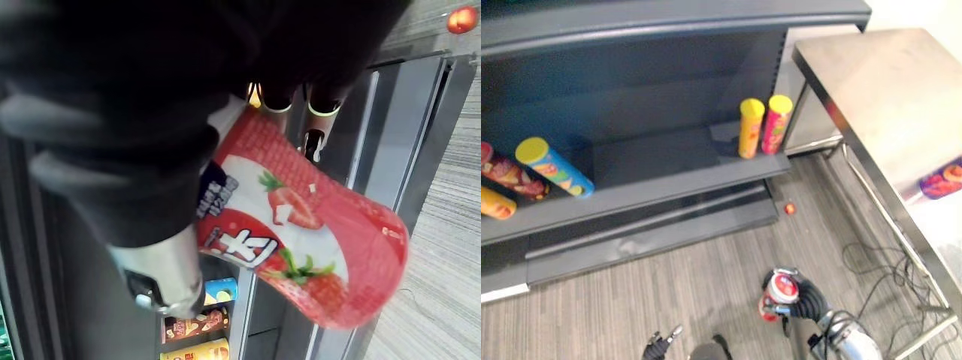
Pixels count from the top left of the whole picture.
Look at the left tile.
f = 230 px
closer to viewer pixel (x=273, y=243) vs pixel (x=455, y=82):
Pixel (x=273, y=243)
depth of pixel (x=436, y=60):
501 millimeters
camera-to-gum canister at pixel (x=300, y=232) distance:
86 millimeters
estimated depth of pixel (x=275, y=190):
84 millimeters
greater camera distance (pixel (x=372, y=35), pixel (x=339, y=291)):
Pixel (x=339, y=291)
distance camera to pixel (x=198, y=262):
79 millimeters
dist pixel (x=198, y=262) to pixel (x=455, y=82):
740 millimeters
